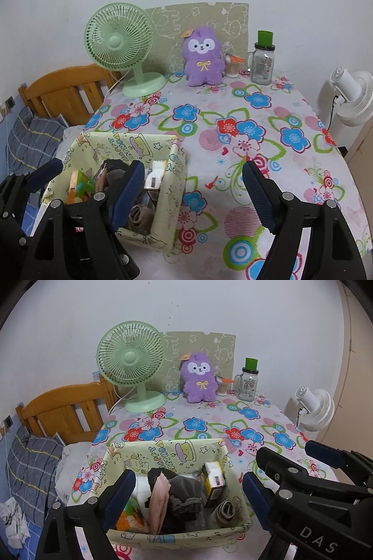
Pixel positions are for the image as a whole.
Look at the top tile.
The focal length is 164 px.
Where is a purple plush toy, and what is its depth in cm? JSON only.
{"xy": [203, 56], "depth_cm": 51.6}
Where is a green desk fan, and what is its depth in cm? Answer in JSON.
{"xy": [120, 43], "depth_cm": 38.3}
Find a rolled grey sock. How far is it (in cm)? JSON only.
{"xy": [138, 215], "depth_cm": 14.5}
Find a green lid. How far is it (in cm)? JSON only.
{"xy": [265, 39], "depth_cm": 44.4}
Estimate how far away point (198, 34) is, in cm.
53.7
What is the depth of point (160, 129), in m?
0.401
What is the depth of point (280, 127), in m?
0.367
